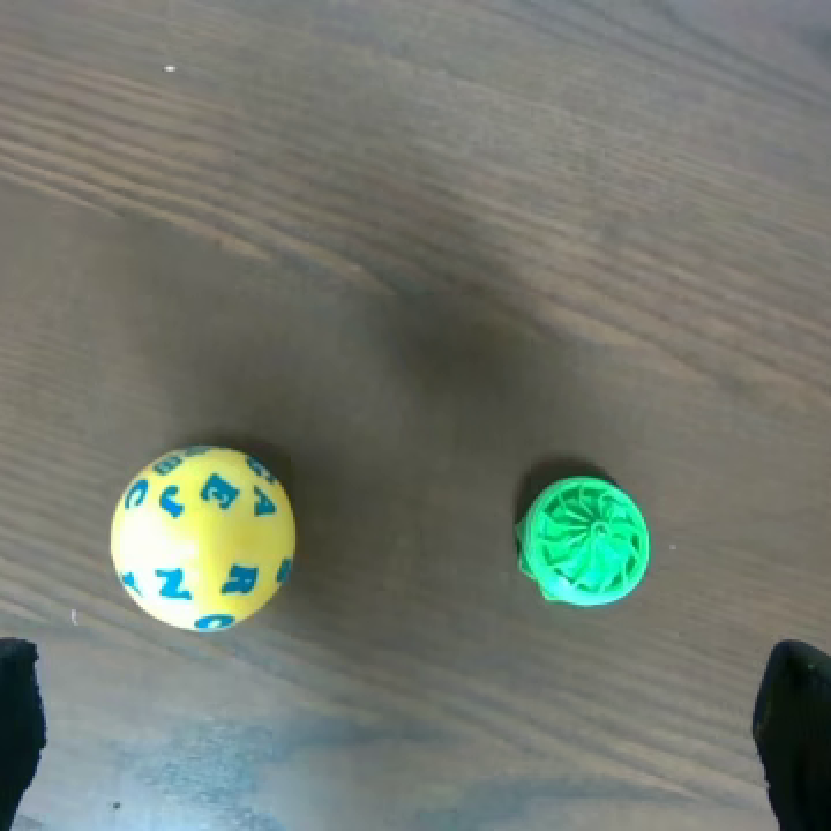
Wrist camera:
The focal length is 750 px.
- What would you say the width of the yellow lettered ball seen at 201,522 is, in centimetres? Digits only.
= 6
